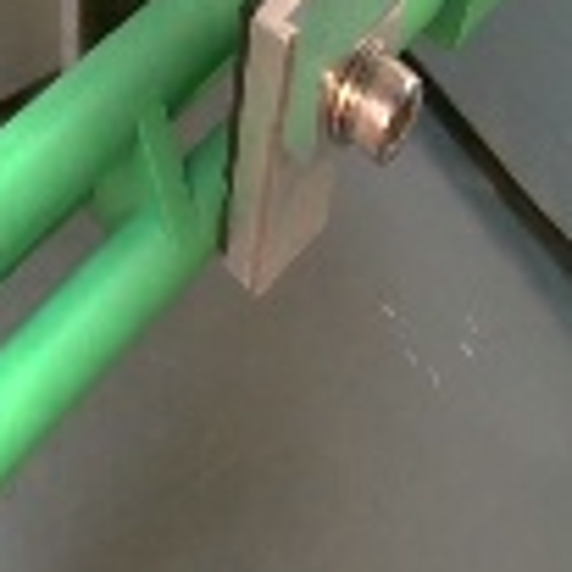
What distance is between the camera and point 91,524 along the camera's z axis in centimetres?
22.4

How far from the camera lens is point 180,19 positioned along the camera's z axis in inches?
5.09

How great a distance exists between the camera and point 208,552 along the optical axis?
0.227 m

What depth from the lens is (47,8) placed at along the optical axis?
27.9 centimetres

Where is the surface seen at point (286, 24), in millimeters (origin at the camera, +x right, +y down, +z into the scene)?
(0, -24, 111)

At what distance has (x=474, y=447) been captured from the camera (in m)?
0.255

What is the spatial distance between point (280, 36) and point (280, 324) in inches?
6.12

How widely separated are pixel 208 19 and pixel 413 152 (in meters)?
0.179

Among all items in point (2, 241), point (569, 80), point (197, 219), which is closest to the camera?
point (2, 241)

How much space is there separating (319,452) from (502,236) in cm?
8.8

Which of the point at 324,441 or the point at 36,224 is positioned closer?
the point at 36,224

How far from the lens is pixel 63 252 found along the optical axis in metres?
0.261

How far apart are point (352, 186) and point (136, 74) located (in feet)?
0.569

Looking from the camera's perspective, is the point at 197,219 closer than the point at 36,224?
No

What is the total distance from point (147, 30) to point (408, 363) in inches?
6.10

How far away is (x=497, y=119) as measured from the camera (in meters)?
0.294

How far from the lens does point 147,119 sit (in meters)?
0.124

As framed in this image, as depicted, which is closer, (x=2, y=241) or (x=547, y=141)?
(x=2, y=241)

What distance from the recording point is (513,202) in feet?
0.973

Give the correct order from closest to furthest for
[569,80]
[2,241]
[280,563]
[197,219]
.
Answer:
[2,241]
[197,219]
[280,563]
[569,80]

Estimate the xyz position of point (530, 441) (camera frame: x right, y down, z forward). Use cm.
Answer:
(6.8, 3.3, 25.9)

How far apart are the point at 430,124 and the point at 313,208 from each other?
0.592ft

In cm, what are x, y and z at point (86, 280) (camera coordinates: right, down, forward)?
(-2.9, -0.1, 12.3)
